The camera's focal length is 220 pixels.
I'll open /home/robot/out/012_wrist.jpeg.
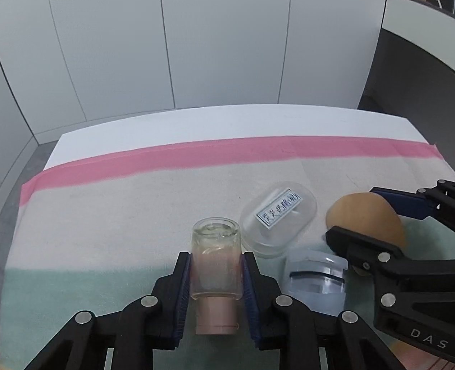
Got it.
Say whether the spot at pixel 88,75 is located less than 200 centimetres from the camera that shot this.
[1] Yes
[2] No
1
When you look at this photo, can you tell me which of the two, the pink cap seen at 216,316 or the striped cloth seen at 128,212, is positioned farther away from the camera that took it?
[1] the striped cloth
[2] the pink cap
1
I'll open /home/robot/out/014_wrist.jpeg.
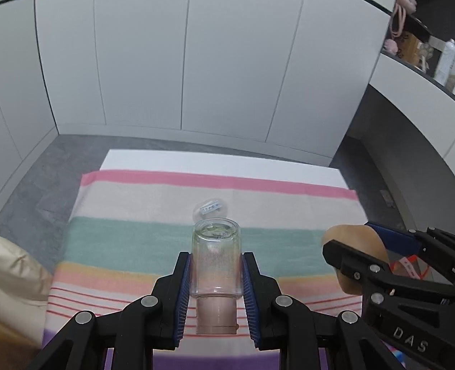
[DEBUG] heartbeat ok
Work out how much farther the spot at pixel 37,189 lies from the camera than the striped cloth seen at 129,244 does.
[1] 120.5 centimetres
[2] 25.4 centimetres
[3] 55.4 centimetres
3
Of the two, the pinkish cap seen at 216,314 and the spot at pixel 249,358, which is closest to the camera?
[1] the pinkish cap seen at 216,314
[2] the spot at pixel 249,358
1
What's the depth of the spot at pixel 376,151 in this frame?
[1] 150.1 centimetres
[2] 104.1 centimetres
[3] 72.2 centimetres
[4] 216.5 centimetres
1
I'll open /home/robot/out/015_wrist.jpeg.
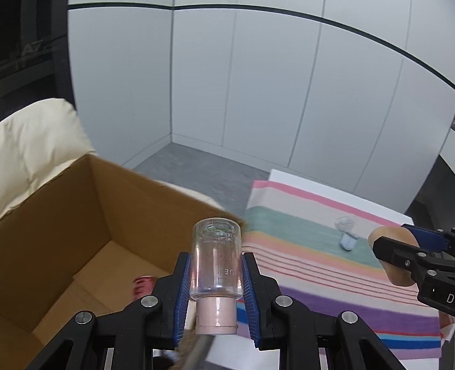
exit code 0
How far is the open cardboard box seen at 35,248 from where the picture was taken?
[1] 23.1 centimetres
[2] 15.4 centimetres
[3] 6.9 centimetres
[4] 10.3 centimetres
1
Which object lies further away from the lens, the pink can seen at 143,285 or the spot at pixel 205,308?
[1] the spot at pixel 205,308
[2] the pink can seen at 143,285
2
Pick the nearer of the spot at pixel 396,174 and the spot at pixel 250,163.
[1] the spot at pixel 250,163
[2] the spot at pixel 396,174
2
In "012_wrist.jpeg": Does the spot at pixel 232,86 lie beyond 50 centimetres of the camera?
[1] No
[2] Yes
2
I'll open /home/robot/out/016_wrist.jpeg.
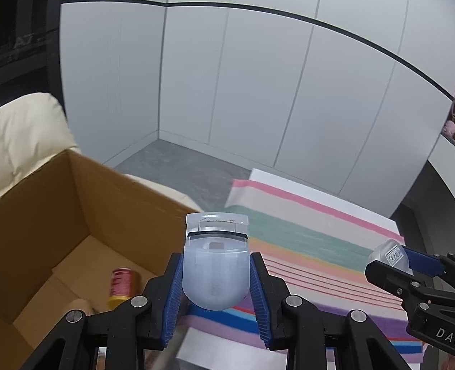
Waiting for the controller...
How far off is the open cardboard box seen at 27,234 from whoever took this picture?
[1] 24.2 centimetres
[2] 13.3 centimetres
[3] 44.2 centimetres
1
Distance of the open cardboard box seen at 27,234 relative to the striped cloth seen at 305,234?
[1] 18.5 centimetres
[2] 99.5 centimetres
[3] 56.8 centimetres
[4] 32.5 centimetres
3
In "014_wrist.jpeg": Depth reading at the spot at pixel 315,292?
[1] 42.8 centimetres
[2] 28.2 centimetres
2
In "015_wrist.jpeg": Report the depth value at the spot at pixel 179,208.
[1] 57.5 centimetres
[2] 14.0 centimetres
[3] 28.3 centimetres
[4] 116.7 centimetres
3
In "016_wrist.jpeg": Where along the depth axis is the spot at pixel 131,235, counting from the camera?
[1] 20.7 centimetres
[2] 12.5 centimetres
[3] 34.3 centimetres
3
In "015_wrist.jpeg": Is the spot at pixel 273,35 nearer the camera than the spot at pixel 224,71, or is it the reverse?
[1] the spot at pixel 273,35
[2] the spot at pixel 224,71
1
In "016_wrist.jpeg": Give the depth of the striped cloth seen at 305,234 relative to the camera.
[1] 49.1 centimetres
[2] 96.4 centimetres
1
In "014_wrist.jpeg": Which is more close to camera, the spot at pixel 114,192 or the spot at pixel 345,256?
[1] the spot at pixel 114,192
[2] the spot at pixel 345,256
2
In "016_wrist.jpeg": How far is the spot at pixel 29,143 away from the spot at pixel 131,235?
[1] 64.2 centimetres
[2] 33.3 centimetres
2
